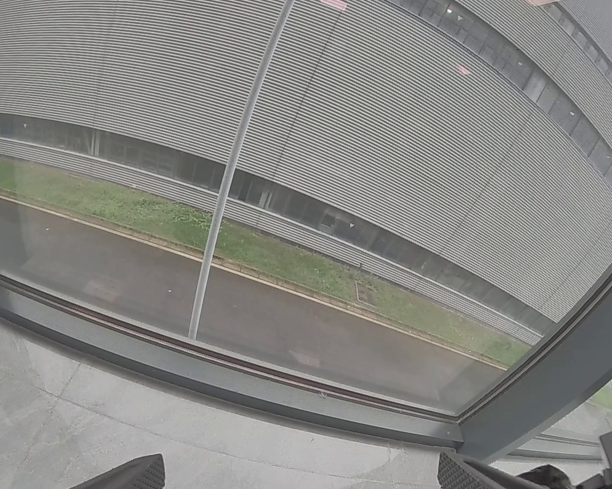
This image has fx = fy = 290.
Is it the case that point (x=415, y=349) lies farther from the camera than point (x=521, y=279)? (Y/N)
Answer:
Y
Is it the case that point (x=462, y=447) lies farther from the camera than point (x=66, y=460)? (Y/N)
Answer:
Y
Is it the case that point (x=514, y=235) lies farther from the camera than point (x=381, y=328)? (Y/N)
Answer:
N
